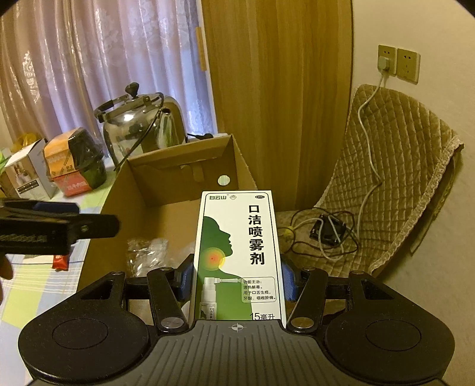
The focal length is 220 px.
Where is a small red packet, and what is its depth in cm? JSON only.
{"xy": [60, 260], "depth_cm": 34.2}
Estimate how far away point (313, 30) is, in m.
0.509
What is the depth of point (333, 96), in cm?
67.2
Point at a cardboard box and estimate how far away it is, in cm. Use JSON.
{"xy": [156, 192], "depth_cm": 43.3}
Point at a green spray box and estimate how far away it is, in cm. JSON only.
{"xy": [238, 283], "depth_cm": 11.4}
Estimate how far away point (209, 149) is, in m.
0.396
